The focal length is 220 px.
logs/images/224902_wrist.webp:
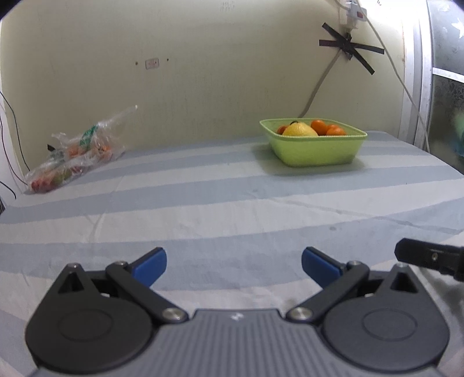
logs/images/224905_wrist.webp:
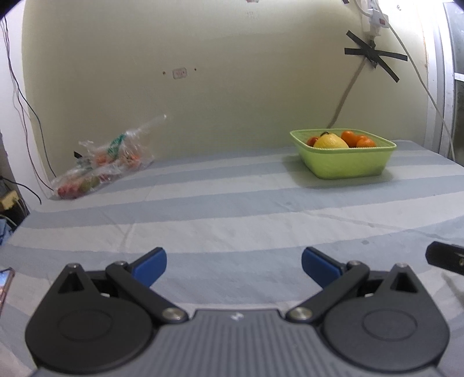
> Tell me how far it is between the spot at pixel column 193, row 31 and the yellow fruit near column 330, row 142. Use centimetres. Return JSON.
{"answer_cm": 41.0}
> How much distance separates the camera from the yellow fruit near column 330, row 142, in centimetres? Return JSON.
{"answer_cm": 32.2}
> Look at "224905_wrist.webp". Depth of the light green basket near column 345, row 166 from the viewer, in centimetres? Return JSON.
{"answer_cm": 31.0}
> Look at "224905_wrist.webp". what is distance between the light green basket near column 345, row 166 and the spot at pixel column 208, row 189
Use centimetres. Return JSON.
{"answer_cm": 22.6}
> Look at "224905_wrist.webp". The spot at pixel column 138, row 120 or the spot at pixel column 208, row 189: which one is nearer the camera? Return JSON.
{"answer": "spot at pixel column 208, row 189"}
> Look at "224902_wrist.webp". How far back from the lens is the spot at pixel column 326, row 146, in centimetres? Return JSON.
{"answer_cm": 31.3}
